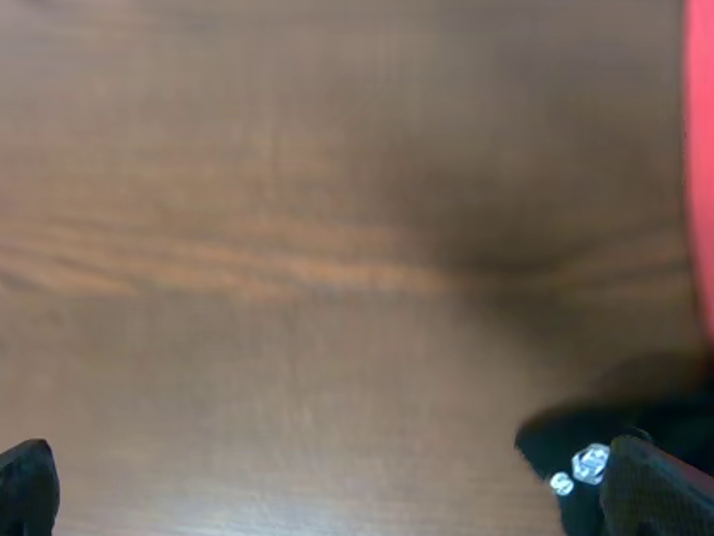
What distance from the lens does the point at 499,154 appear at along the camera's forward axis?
338 mm

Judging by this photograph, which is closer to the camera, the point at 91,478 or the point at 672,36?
the point at 91,478

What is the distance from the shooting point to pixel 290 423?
0.988 feet

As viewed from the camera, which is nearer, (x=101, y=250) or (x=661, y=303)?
(x=661, y=303)

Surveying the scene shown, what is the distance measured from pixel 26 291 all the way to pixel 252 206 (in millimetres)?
155

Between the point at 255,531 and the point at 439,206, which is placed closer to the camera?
the point at 255,531

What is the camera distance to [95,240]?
13.62 inches

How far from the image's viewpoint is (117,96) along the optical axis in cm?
37.8

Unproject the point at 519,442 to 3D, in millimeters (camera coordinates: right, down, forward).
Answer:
(83, 89, 286)

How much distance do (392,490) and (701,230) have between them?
0.705 feet

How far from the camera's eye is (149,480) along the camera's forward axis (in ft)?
0.98

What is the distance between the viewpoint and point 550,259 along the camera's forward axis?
31.6 centimetres

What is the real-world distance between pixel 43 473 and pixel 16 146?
1.182 ft

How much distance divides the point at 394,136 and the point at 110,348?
0.708 feet

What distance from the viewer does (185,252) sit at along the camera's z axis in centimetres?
33.8

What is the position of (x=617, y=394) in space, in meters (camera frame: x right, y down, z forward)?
(0.133, 0.065, 0.291)

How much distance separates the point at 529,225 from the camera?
322mm

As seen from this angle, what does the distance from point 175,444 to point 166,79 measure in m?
0.24

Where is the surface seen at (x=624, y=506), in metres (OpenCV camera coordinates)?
(0.042, 0.038, 0.089)

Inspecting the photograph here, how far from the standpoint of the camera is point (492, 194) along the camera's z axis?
331mm

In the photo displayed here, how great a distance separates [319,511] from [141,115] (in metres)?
0.28
